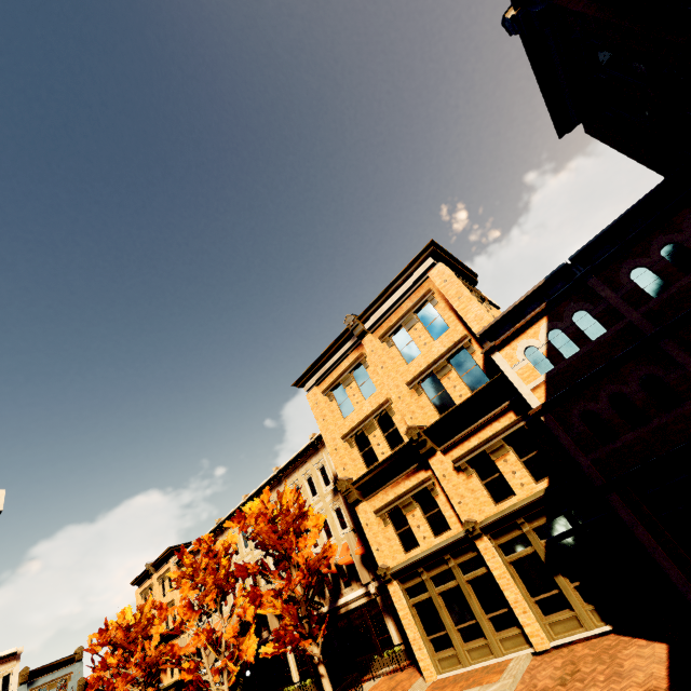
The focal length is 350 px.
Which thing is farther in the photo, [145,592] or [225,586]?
[145,592]

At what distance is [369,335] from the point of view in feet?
61.4

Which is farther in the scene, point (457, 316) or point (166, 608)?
point (166, 608)

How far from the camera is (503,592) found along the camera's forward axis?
12453mm

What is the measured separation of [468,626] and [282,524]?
29.6 feet

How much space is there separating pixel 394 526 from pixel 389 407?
5.51 metres

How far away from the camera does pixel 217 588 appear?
22000 mm

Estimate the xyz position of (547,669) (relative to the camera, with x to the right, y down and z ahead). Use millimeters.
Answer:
(6088, 9757, 10391)

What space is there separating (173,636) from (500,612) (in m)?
37.6

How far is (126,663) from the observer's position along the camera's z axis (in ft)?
90.0

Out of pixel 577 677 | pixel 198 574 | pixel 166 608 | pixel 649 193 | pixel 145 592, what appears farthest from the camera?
pixel 145 592

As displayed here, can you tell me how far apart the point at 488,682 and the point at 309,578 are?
8.60m

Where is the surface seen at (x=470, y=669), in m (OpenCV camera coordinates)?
(4.64, 12.08, 12.87)

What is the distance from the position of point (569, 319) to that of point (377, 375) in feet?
29.4

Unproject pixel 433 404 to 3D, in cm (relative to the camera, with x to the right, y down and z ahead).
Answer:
(406, 272, 1595)

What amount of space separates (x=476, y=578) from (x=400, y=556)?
354cm

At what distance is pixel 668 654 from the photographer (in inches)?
325

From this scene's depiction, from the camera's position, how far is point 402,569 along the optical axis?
1512 cm

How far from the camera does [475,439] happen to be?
14.3 m

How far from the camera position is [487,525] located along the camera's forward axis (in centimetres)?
1307

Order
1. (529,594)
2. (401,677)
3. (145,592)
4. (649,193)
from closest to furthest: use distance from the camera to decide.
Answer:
1. (649,193)
2. (529,594)
3. (401,677)
4. (145,592)

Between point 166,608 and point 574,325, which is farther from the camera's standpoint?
point 166,608

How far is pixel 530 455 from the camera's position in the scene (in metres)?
13.0
